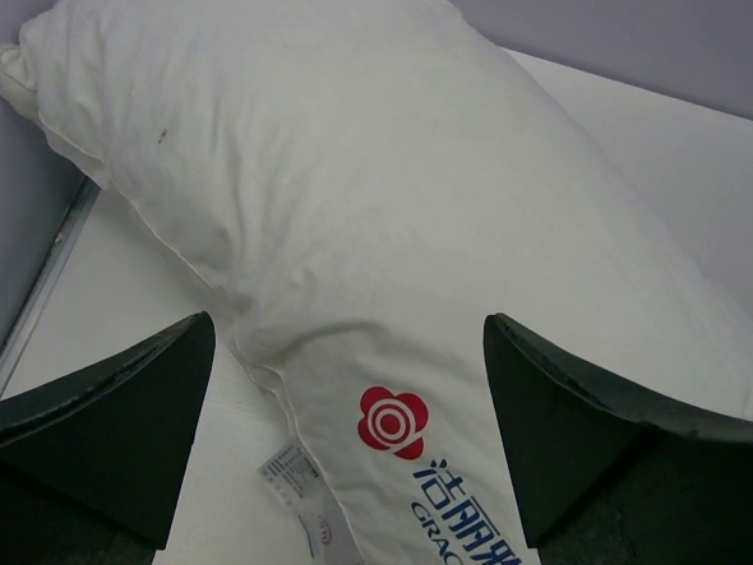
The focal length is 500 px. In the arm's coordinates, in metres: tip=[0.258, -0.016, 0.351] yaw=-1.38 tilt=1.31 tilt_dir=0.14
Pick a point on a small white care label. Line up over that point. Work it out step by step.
Small white care label: pixel (300, 489)
Where the gripper would land: (312, 404)
Gap right in the picture ≈ -0.001 m
Gap up in the picture ≈ -0.048 m
Picture right, in the arm's axes = (cos(yaw), sin(yaw)) = (cos(-1.38), sin(-1.38)) = (0.190, -0.982)
Picture up, in the arm's axes = (-sin(yaw), cos(yaw)) = (0.982, 0.190)
Move = gap right × picture right + gap up × picture up = -0.001 × (0.190, -0.982) + (-0.048) × (0.982, 0.190) = (-0.047, -0.008) m
New position = tip + move = (0.258, -0.016) + (-0.047, -0.008) = (0.211, -0.024) m
Distance to move = √((-0.047)² + (-0.008)²) = 0.048 m
Already lined up (within 0.02 m)? 0.048 ≥ 0.02, so no
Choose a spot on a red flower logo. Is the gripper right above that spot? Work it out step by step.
Red flower logo: pixel (392, 421)
Where the gripper would land: (312, 404)
Gap right in the picture ≈ 0.043 m
Gap up in the picture ≈ -0.011 m
Picture right, in the arm's axes = (cos(yaw), sin(yaw)) = (cos(-1.38), sin(-1.38)) = (0.190, -0.982)
Picture up, in the arm's axes = (-sin(yaw), cos(yaw)) = (0.982, 0.190)
Move = gap right × picture right + gap up × picture up = 0.043 × (0.190, -0.982) + (-0.011) × (0.982, 0.190) = (-0.003, -0.044) m
New position = tip + move = (0.258, -0.016) + (-0.003, -0.044) = (0.255, -0.060) m
Distance to move = √((-0.003)² + (-0.044)²) = 0.044 m
Lined up (within 0.02 m)? 0.044 ≥ 0.02, so no
